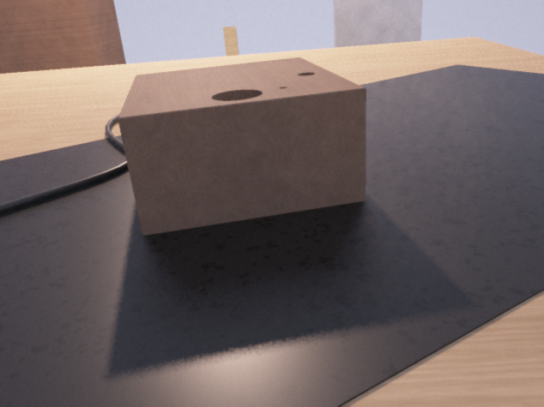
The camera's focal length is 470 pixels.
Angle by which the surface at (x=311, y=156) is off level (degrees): 90 degrees
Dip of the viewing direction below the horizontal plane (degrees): 25 degrees
